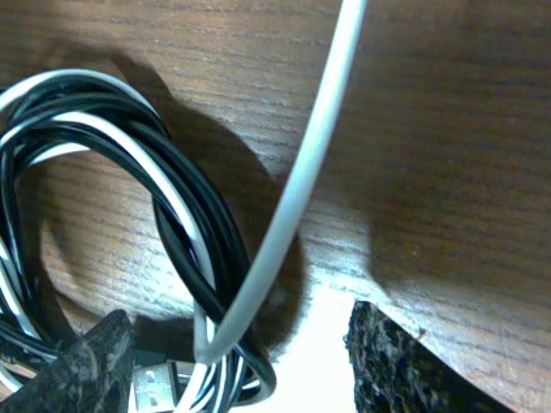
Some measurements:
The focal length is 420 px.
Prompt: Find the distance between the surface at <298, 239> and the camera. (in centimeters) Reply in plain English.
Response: The estimated depth of the surface at <298, 239> from the camera is 11.5 centimeters.

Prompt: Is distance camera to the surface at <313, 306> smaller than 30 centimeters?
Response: Yes.

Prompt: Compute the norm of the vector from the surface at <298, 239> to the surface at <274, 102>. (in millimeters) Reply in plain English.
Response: Measured in 3D, the distance from the surface at <298, 239> to the surface at <274, 102> is 37 millimeters.

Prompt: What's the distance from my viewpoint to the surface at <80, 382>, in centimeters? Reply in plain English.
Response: Measured from the camera, the surface at <80, 382> is 6.6 centimeters away.

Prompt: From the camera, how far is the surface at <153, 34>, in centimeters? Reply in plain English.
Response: Relative to the camera, the surface at <153, 34> sits at a depth of 11.4 centimeters.

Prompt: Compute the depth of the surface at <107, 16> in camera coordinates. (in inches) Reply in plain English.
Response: In this image, the depth of the surface at <107, 16> is roughly 4.6 inches.

